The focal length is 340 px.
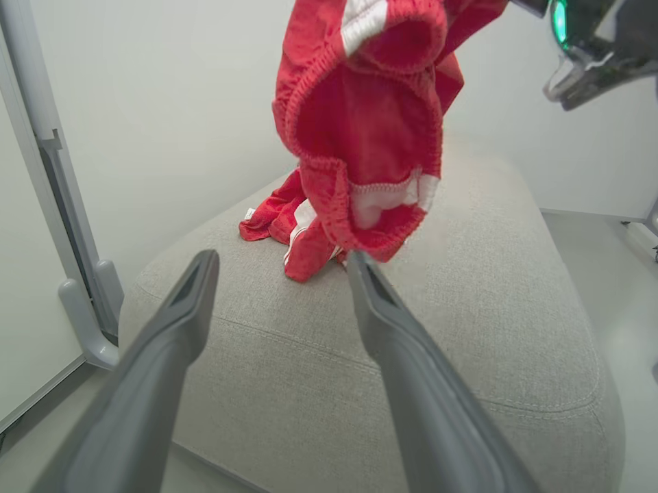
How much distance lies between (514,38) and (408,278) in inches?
43.16

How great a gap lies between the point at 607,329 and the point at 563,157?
0.657 metres

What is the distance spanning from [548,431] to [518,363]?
0.051 meters

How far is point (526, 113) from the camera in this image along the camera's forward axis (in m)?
1.178

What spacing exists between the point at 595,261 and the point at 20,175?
1.473 metres

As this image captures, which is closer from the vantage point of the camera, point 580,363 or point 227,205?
point 580,363

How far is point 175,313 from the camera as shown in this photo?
0.249 feet

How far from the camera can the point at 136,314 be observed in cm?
39.7

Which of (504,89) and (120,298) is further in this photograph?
(504,89)

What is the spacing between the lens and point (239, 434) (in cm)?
37.5

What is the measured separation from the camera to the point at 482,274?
0.390m

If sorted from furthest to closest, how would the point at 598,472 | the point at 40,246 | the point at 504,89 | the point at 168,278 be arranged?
the point at 504,89 → the point at 40,246 → the point at 168,278 → the point at 598,472

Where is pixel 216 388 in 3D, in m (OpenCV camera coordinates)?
(-0.122, 0.156, 0.359)

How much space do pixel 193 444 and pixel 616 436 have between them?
44.7 centimetres

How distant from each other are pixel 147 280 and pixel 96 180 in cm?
32.5

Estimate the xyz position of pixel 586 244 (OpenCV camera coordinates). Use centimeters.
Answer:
(87.5, -0.9, 121.5)

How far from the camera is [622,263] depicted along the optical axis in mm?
1120

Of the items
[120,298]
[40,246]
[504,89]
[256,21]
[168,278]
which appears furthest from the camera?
[504,89]

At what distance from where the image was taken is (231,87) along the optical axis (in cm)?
95.2

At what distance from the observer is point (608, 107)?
1117mm

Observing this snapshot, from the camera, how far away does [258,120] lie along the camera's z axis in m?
1.129

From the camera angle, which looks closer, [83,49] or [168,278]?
[168,278]

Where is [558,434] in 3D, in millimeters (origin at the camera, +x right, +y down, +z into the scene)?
(174, 143, 270)
